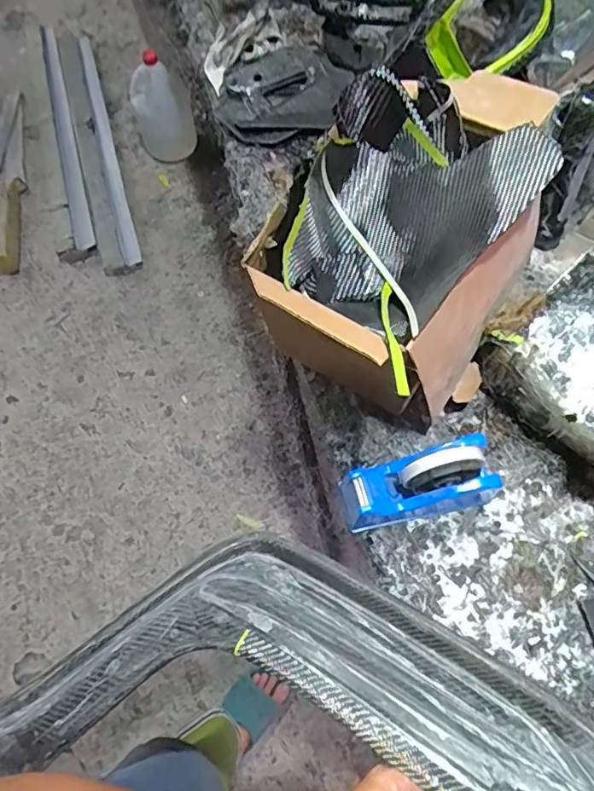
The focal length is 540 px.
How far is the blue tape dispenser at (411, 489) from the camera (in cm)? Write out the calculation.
Endpoints: (345, 521), (499, 474)
True size ~ 16.8 cm
Size in pixels = sqrt((499 - 345)**2 + (521 - 474)**2) = 161 px
Depth = focal length * true size / size in pixels = 540 * 16.8 / 161 = 56.3 cm
